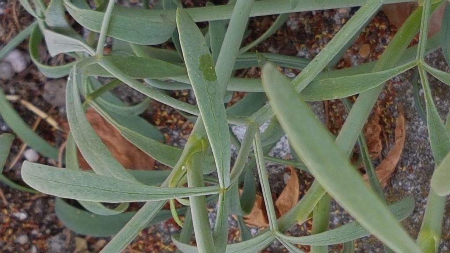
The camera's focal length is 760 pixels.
**Please tell me the depth of the surface at <404, 125> as seen from the camera.
1. 23.5 centimeters
2. 70.6 centimeters
3. 40.7 centimeters
4. 122.6 centimeters**
1

**Say the depth of the dry plant debris seen at <115, 145>.
1. 5.2 centimeters
2. 11.1 centimeters
3. 50.3 centimeters
4. 23.6 centimeters**
4

**Say how far the small pebble seen at <55, 92> is from the dry plant debris seen at <115, 145>.
1. 1.4 centimeters
2. 2.5 centimeters
3. 4.2 centimeters**
2

**Guess how far the small pebble seen at <55, 92> is from the lens.
1. 42.3 centimeters
2. 23.5 centimeters
3. 7.3 centimeters
4. 13.1 centimeters**
2

**Range to the surface at <320, 215>?
1. 17.0 centimeters
2. 5.7 centimeters
3. 8.2 centimeters
4. 11.8 centimeters**
1

